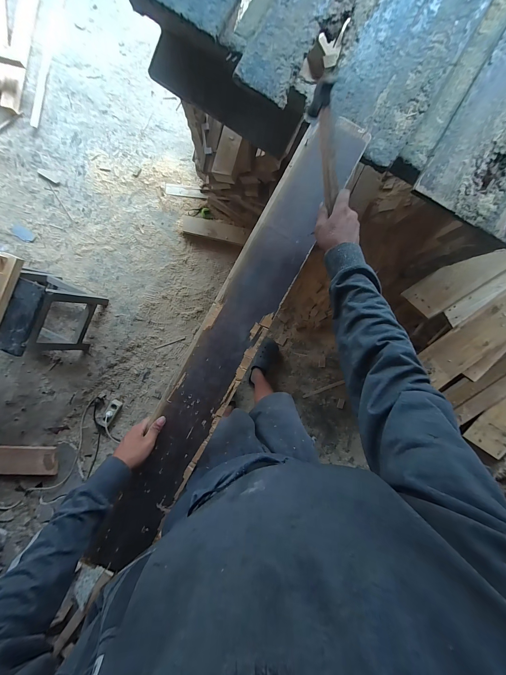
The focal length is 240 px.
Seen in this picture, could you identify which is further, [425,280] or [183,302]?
[183,302]

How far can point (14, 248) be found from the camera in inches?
55.63

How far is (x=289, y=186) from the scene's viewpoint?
21.46 inches

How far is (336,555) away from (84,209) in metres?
1.864

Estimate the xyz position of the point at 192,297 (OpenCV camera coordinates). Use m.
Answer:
(-0.366, -0.238, 1.442)

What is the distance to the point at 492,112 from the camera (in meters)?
0.600

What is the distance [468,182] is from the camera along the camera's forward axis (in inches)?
23.60

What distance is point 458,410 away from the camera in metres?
1.215

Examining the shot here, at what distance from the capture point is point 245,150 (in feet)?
3.293

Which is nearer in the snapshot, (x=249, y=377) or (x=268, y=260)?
(x=268, y=260)

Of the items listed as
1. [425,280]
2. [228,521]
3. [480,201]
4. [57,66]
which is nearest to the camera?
[228,521]

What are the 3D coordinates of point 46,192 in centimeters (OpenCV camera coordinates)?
(-122.3, -85.6, 141.3)

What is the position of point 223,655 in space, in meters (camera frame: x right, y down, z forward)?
(-0.018, 0.199, 0.150)

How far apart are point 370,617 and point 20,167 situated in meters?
2.259

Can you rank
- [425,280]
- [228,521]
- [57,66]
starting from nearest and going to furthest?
[228,521] → [425,280] → [57,66]

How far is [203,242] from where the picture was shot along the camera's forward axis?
4.698 feet

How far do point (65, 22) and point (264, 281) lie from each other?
89.63 inches

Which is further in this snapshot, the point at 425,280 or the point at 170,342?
the point at 170,342

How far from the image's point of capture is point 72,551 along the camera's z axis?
365 millimetres

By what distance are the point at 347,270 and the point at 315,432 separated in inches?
52.25

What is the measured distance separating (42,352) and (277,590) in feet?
5.893

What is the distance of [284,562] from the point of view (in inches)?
8.17

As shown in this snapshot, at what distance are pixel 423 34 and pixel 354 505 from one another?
1.027m
